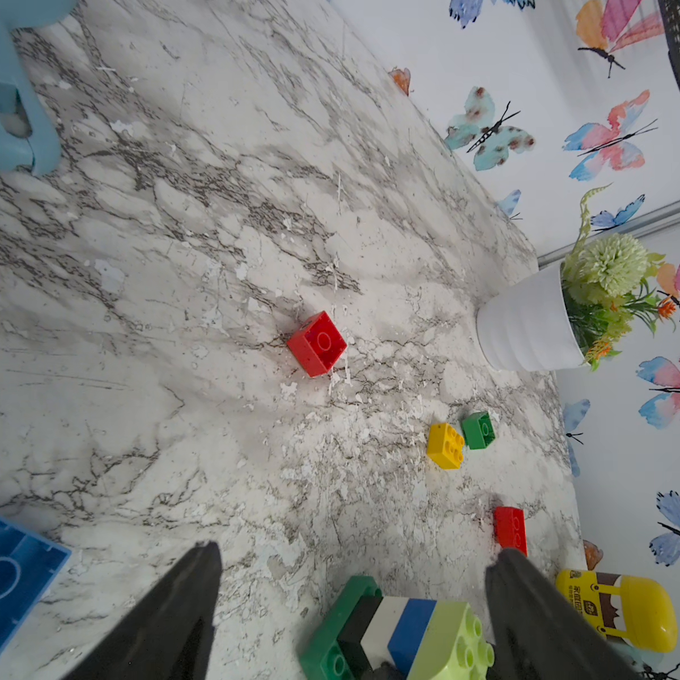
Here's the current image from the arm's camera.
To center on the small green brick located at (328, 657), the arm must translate left.
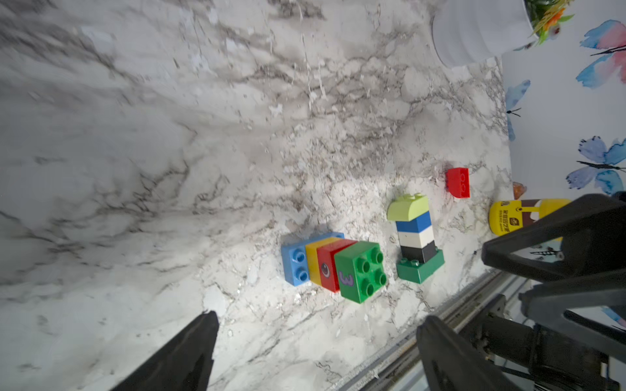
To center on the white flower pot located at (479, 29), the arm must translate right.
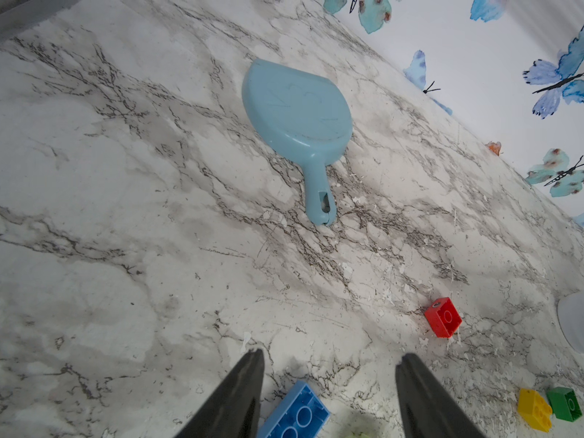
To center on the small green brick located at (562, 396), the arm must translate right.
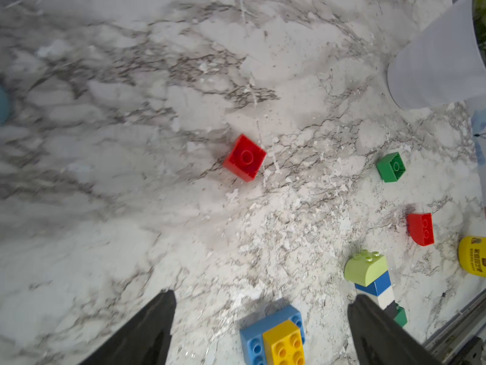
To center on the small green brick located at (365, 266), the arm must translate right.
